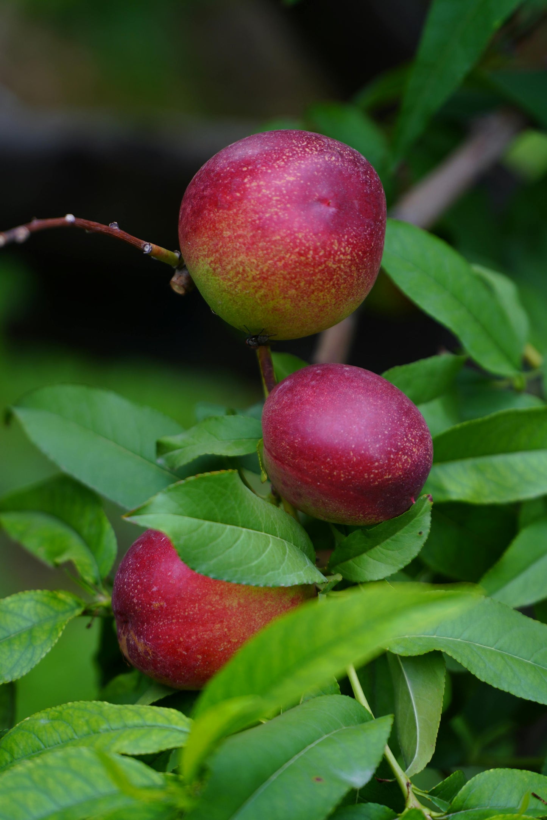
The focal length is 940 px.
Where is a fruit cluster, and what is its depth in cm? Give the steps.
Location: (317, 417)
Edge pixels: (203, 684), (326, 138)
Apparent size = sqrt((326 - 203)^2 + (684 - 138)^2) = 560 px
Actual size ≈ 17.0 cm
Depth = focal length * actual size / apparent size = 940 * 17.0 / 560 = 28.5 cm
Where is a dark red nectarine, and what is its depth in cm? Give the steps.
Location: (284, 232)
Edge pixels: (213, 309), (357, 152)
Apparent size = sqrt((357 - 213)^2 + (309 - 152)^2) = 213 px
Actual size ≈ 6.5 cm
Depth = focal length * actual size / apparent size = 940 * 6.5 / 213 = 28.7 cm
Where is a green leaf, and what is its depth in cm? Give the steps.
Location: (309, 655)
Edge pixels: (186, 746), (469, 594)
Apparent size = sqrt((469 - 186)^2 + (746 - 594)^2) = 321 px
Actual size ≈ 7.4 cm
Depth = focal length * actual size / apparent size = 940 * 7.4 / 321 = 21.7 cm
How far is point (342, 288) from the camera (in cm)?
29.0
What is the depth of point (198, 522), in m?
0.27
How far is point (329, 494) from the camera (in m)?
0.28
